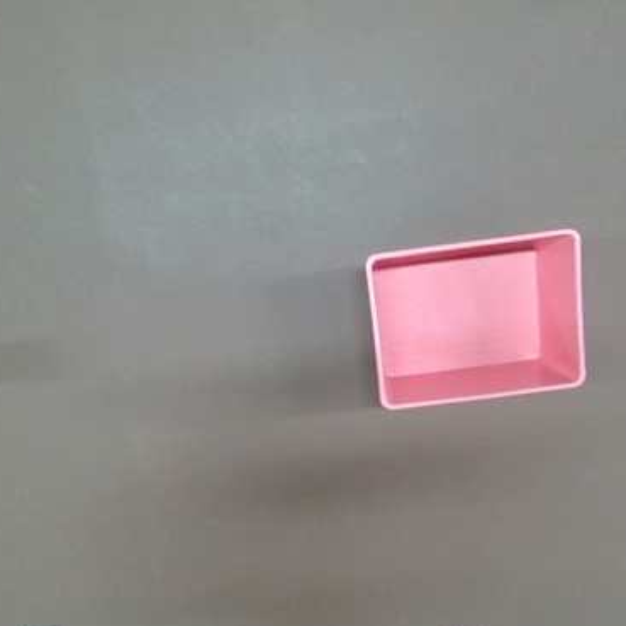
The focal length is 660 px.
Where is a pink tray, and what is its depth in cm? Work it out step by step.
Pixel: (475, 321)
Edge pixels: (374, 332), (581, 307)
Span in pixels = sqrt((581 - 374)^2 + (332 - 307)^2) = 209 px
Real span: about 15.4 cm
Distance from the camera = focal length * real span / span in pixels = 660 * 15.4 / 209 = 48.6 cm
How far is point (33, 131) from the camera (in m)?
0.494
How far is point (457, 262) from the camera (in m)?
0.509
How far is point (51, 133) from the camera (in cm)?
49.4
